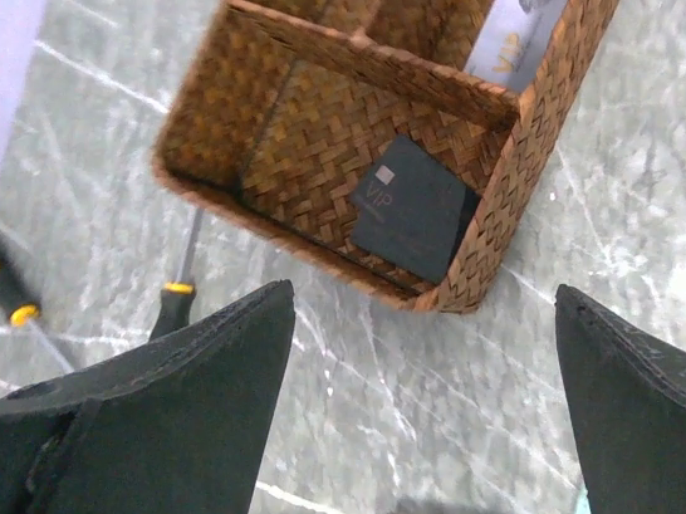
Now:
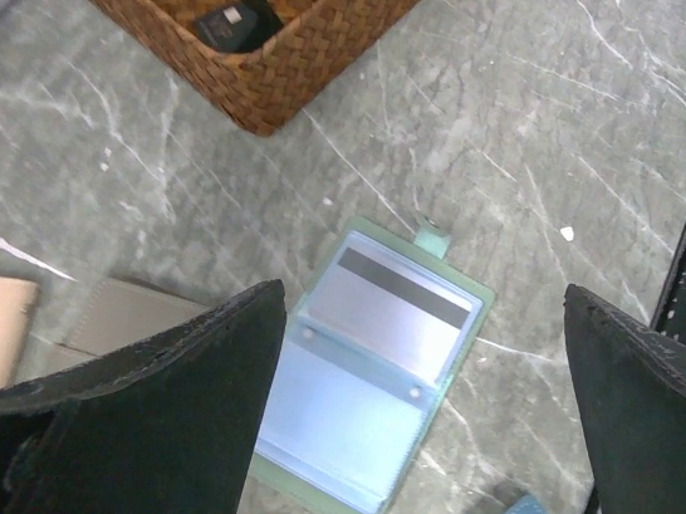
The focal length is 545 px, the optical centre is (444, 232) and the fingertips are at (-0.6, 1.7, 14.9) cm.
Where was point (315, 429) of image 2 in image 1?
out of view
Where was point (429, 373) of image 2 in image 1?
out of view
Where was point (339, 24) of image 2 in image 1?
[515, 178]
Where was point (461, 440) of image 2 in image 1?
out of view
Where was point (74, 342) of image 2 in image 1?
out of view
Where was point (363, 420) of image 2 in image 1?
out of view
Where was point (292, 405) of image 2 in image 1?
out of view
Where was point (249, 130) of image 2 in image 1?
[452, 312]
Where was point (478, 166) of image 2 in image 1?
out of view
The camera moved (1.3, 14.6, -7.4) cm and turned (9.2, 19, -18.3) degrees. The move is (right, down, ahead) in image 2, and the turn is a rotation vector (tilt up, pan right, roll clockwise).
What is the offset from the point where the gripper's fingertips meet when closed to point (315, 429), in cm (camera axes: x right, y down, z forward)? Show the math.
In image 1: out of view, so can't triangulate
Estimated depth ~ 30.1 cm
Right of the camera = (x - centre x) * depth / focal length = (315 - 444) * 30.1 / 545 = -7.1 cm
Down from the camera = (y - centre y) * depth / focal length = (429 - 232) * 30.1 / 545 = 10.9 cm
Offset = (right, down, depth) - fingertips = (-7.1, 10.9, 30.1) - (-0.6, 1.7, 14.9) = (-6.5, 9.2, 15.2) cm
Would closing now pinch that exact spot? no
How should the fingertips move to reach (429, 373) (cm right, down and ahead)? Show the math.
In image 1: out of view, so can't triangulate
Estimated depth ~ 32.0 cm
Right of the camera = (x - centre x) * depth / focal length = (429 - 444) * 32.0 / 545 = -0.9 cm
Down from the camera = (y - centre y) * depth / focal length = (373 - 232) * 32.0 / 545 = 8.3 cm
Offset = (right, down, depth) - fingertips = (-0.9, 8.3, 32.0) - (-0.6, 1.7, 14.9) = (-0.3, 6.6, 17.1) cm
Would closing now pinch that exact spot? no
